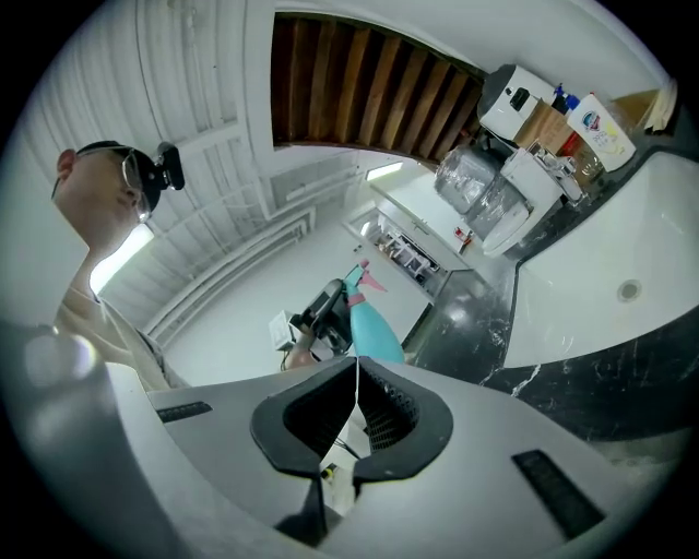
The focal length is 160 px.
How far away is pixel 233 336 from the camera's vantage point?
1.696 metres

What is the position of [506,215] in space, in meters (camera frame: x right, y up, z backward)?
(1.094, 0.454, -0.922)

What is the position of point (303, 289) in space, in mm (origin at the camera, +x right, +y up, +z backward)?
(-717, -167, -2125)

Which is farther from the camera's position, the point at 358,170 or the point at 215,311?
the point at 358,170

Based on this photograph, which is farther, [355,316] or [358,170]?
[358,170]

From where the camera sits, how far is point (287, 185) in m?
1.900

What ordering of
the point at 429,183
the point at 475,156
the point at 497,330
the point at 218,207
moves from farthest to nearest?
1. the point at 429,183
2. the point at 218,207
3. the point at 475,156
4. the point at 497,330

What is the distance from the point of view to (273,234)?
197.9 centimetres

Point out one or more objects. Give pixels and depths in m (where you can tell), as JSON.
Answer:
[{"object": "spray bottle", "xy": [369, 326], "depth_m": 0.270}, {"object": "sink", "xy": [643, 262]}]

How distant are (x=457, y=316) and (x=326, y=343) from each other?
15.21 inches

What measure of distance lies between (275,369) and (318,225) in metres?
2.199

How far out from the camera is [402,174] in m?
3.922

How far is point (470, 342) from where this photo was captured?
0.297m

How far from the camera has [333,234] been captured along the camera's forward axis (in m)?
2.626

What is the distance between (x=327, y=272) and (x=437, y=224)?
8.566ft

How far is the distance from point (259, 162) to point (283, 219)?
0.823 m

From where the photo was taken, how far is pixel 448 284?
8.502 ft

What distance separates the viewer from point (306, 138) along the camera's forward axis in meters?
1.383
